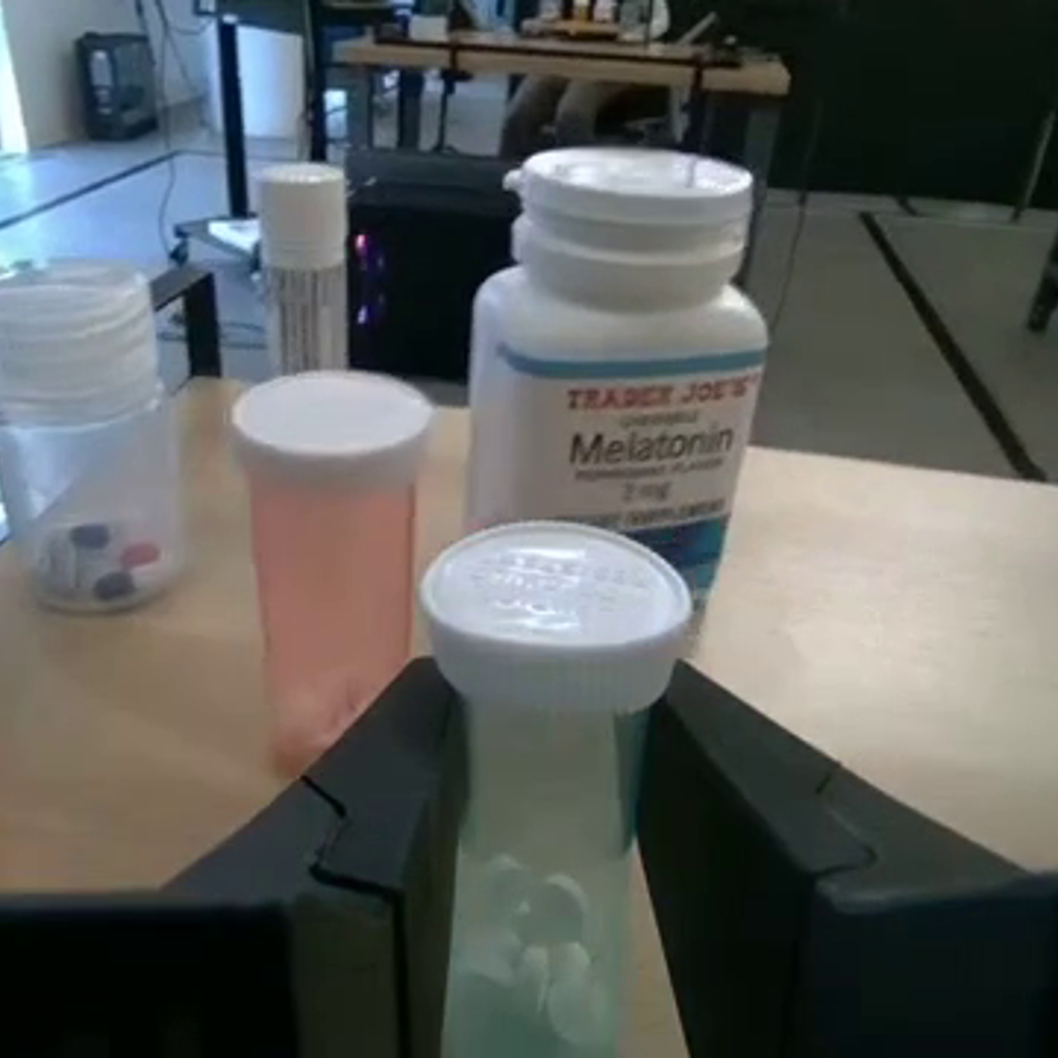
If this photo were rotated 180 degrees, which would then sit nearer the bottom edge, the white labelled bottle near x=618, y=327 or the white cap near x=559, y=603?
The white labelled bottle
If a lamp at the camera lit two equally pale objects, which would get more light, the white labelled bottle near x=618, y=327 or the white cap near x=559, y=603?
The white cap
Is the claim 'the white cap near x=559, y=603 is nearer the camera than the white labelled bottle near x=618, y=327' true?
Yes
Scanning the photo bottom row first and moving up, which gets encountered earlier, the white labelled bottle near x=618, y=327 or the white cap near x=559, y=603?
The white cap
